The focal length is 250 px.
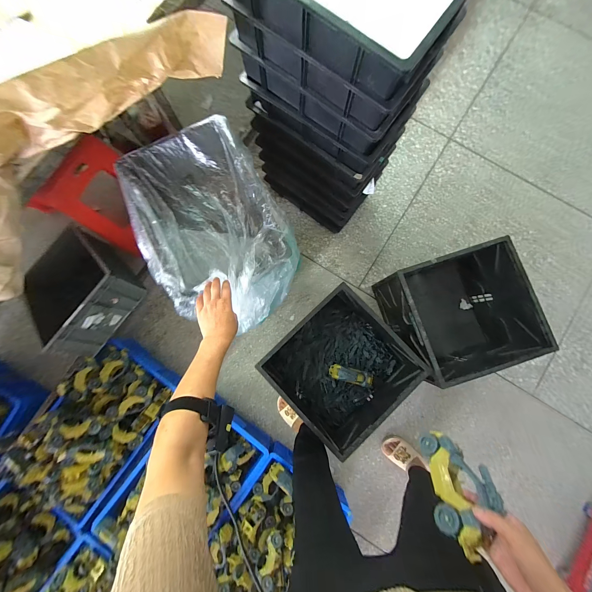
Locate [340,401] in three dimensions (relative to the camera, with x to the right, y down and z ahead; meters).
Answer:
(0.176, 0.418, 0.997)

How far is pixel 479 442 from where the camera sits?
1.06 metres

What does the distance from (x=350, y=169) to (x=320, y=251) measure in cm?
49.5

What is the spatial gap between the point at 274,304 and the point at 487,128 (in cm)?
134.0

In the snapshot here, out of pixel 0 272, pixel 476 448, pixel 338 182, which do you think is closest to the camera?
pixel 0 272

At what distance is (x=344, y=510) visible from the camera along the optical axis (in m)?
0.96

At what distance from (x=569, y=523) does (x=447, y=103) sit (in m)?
1.84

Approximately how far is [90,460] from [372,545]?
3.768 feet

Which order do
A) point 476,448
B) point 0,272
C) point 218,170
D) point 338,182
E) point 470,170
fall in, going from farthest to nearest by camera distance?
point 470,170 > point 476,448 > point 338,182 > point 218,170 > point 0,272

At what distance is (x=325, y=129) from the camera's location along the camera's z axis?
674 millimetres

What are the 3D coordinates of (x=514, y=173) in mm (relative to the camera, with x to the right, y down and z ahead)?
(1003, -563, 1161)

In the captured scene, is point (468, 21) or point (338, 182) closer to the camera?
point (338, 182)

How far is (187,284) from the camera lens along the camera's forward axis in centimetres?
65.5

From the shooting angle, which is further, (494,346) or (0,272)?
(494,346)

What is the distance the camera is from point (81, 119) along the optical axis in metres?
0.43

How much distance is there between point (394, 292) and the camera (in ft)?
3.17

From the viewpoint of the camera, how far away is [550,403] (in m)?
1.05

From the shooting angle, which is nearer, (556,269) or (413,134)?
(556,269)

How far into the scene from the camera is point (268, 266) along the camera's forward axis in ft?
2.04

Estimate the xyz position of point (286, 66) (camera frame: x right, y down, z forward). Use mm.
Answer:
(-22, -527, 579)

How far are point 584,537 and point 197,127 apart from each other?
190.7 centimetres

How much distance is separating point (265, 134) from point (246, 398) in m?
1.06

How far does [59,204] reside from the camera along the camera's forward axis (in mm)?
903
